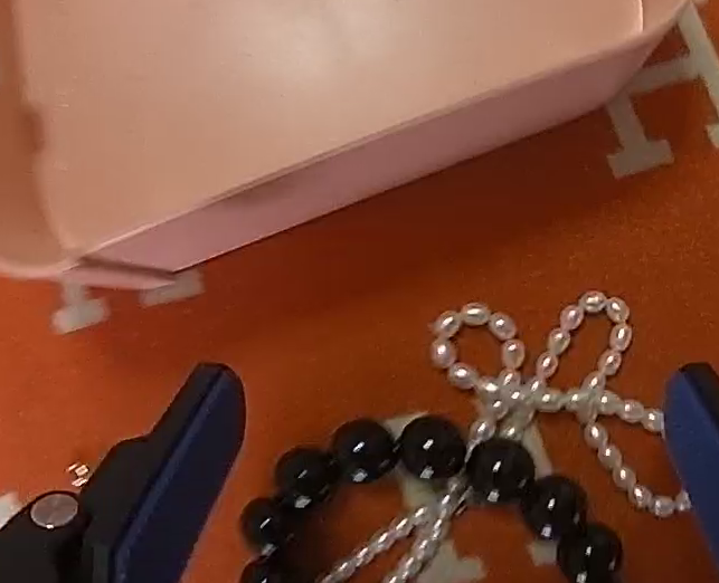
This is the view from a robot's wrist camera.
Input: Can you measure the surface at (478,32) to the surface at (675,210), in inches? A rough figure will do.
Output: about 3 inches
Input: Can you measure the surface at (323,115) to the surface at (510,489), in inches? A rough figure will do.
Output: about 4 inches
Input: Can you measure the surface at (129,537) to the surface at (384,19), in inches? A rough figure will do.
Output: about 5 inches
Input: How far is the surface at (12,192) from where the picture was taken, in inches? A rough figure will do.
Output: about 6 inches
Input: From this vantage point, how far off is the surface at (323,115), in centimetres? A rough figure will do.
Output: about 17 centimetres
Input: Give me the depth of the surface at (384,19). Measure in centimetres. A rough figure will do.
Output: about 16 centimetres
